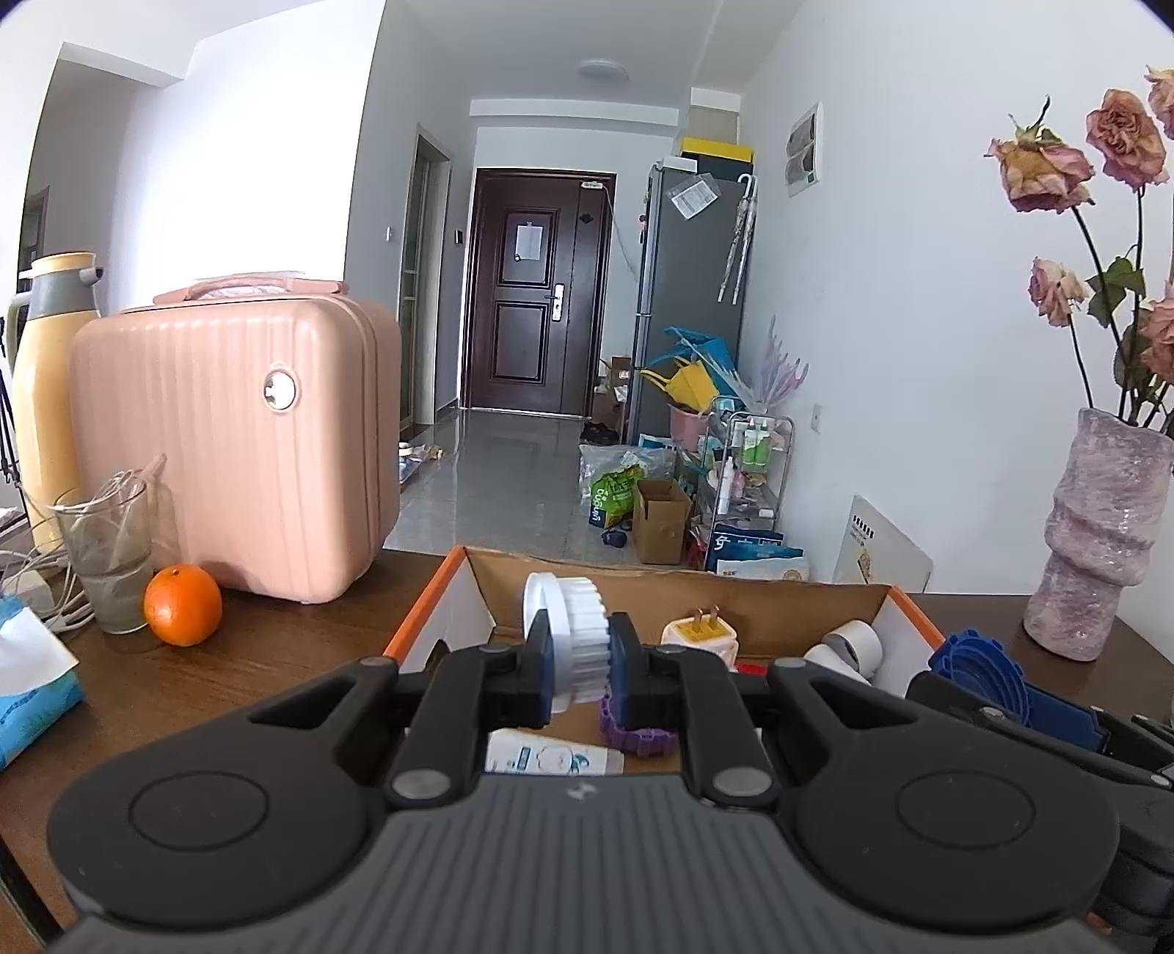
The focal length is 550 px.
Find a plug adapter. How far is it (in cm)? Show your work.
Position in the image: (698, 632)
Edges: (671, 621), (739, 644)
Size in pixels = sqrt((739 - 671)^2 + (644 - 621)^2) = 72 px
True size: about 4.7 cm
Distance = focal length * true size / size in pixels = 550 * 4.7 / 72 = 35.9 cm
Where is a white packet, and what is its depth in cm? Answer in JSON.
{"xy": [547, 756], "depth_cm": 23.8}
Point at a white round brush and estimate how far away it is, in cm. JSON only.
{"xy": [569, 613], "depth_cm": 13.9}
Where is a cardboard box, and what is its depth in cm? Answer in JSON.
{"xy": [470, 588], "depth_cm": 37.7}
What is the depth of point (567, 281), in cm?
447.4
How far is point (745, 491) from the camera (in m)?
1.978
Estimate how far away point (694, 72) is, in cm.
271.9
